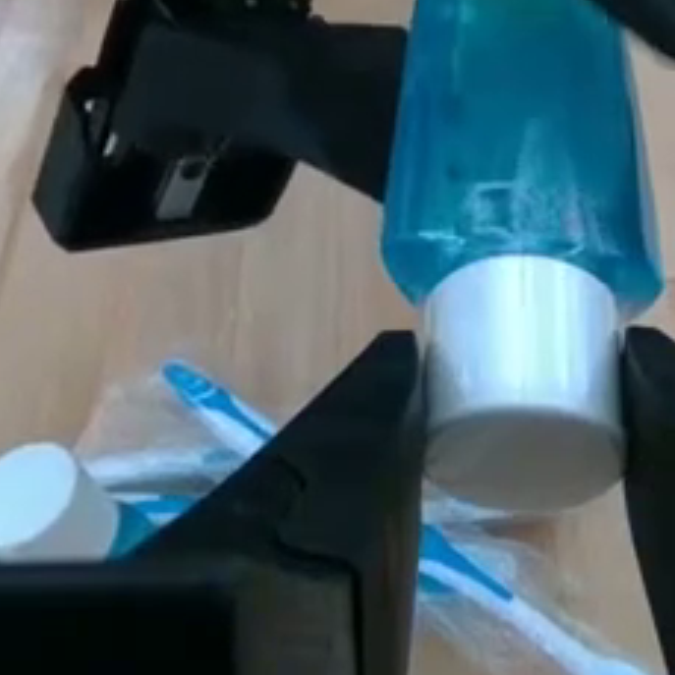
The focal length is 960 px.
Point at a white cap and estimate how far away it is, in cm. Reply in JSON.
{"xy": [520, 313], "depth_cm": 10.0}
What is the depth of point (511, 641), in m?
0.215
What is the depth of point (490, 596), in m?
0.216
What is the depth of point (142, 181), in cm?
19.8
